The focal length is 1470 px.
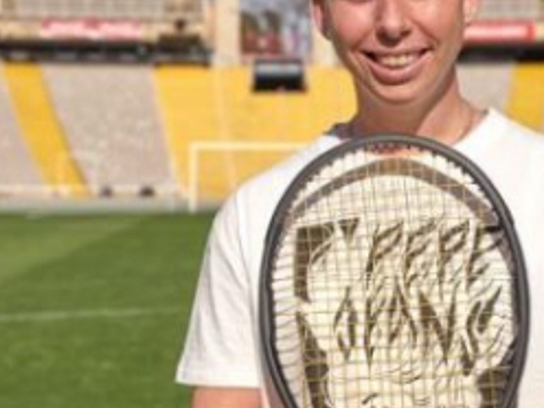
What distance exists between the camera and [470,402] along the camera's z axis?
2506 millimetres

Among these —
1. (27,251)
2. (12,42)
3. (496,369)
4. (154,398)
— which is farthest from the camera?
(12,42)

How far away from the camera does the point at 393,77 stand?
2.63m

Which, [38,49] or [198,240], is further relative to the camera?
[38,49]

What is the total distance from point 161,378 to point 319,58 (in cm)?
6712

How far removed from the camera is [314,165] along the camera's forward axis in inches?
101

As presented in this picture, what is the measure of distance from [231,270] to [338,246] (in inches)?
9.4

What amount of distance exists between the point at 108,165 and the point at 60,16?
46.4 feet

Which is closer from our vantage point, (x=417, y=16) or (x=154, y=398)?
(x=417, y=16)

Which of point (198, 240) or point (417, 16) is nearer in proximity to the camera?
point (417, 16)

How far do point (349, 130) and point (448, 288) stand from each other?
0.45 metres

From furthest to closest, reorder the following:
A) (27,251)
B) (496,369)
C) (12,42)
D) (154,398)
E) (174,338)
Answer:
(12,42)
(27,251)
(174,338)
(154,398)
(496,369)

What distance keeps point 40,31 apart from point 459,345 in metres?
70.1

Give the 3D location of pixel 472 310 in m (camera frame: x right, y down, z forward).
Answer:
(0.34, 0.18, 2.50)

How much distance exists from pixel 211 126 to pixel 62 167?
7.39 m

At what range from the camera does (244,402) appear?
2.68m

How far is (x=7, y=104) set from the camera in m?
64.8

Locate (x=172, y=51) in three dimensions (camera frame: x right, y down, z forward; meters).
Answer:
(-5.15, -7.87, 76.36)

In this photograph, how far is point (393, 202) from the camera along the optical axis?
2.55 metres

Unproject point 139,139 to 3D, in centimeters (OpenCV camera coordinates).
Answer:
(-570, -278, 6346)

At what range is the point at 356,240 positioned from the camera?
2551 millimetres

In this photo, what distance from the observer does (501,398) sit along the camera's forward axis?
8.13 feet

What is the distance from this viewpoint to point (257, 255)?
8.66ft
